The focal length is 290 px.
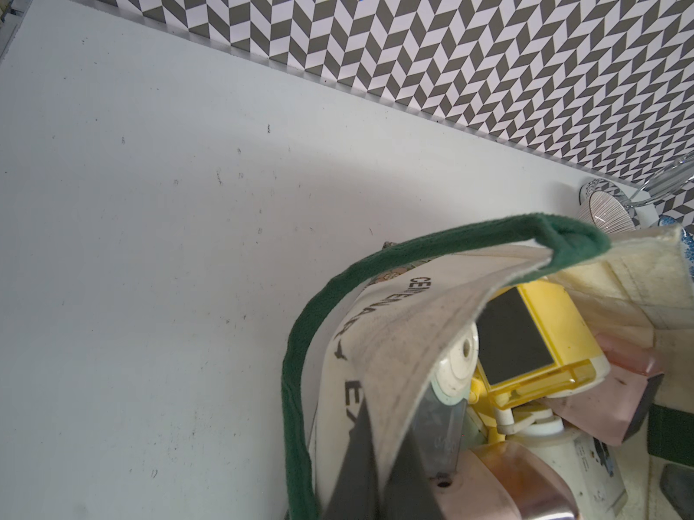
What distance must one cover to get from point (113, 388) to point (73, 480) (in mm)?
58

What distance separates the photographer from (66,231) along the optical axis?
25.8 cm

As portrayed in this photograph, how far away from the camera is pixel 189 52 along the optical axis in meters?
0.39

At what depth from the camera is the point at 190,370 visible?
0.25 m

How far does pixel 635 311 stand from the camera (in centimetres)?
22.3

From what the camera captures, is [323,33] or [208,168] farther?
[323,33]

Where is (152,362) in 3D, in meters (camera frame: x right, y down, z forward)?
(-0.165, 0.082, 0.245)

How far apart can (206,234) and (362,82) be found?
0.33 m

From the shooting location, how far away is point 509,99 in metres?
0.49

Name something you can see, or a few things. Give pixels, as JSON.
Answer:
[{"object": "green strap", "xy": [296, 360]}]

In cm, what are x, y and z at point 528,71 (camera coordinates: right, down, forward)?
(28.1, -27.4, 45.4)

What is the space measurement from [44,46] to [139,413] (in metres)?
0.38

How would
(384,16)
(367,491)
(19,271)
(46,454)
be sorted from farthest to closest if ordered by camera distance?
(384,16) > (19,271) > (46,454) > (367,491)

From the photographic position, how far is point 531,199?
1.765 feet

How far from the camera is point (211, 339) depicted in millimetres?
268

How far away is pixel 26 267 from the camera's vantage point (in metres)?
0.24

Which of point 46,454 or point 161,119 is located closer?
point 46,454

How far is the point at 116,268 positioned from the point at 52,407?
0.350 ft
